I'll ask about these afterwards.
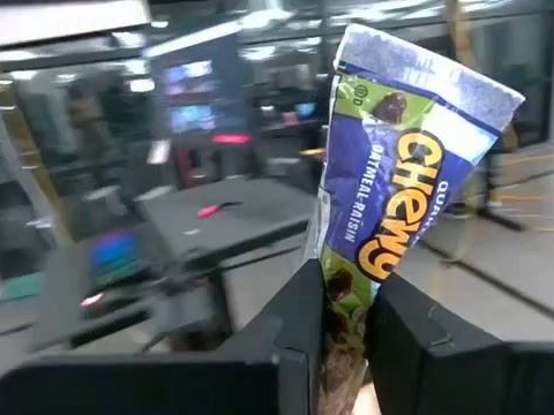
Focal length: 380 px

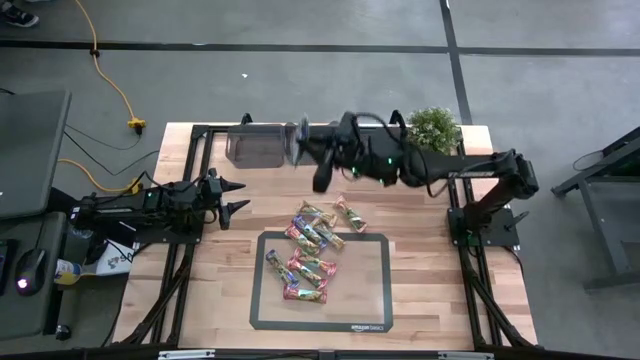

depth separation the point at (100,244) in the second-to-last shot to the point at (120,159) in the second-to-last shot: 1.72 metres.
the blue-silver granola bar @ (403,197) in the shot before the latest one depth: 0.08 metres.
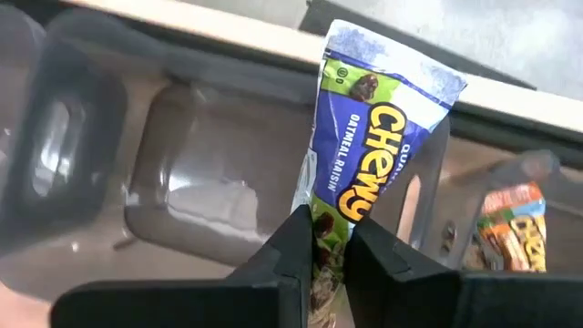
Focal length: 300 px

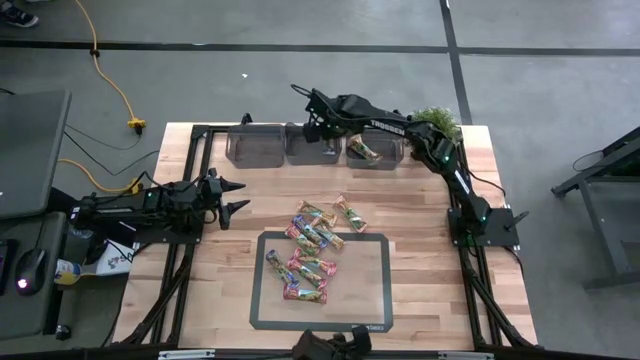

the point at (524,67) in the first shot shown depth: 3.88 metres.
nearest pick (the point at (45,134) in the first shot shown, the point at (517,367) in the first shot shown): The point at (517,367) in the first shot shown.
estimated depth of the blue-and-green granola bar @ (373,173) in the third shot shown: 0.08 metres.
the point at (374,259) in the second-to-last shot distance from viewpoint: 0.07 metres.
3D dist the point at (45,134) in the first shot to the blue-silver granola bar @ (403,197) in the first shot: 3.31 metres.
